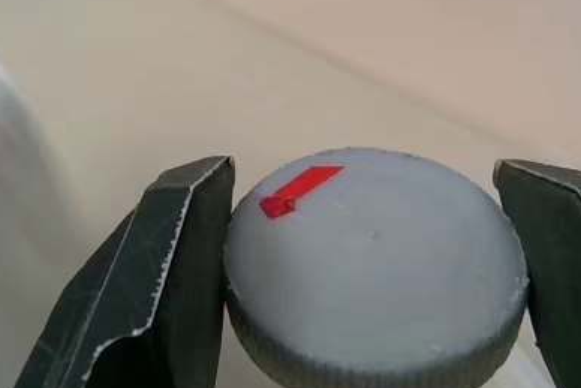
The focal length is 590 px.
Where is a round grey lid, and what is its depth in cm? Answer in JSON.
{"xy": [375, 279], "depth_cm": 8.2}
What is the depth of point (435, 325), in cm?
7.6
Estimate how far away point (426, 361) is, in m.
0.07
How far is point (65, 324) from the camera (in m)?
0.06
